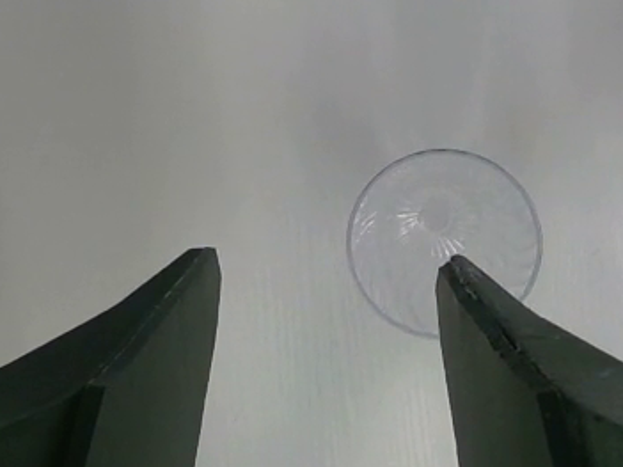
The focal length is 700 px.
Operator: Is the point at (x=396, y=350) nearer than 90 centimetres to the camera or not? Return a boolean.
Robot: True
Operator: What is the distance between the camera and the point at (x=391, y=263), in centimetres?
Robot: 40.1
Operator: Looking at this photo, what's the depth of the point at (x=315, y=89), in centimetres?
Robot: 40.0
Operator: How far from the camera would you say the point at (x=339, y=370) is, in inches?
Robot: 16.3
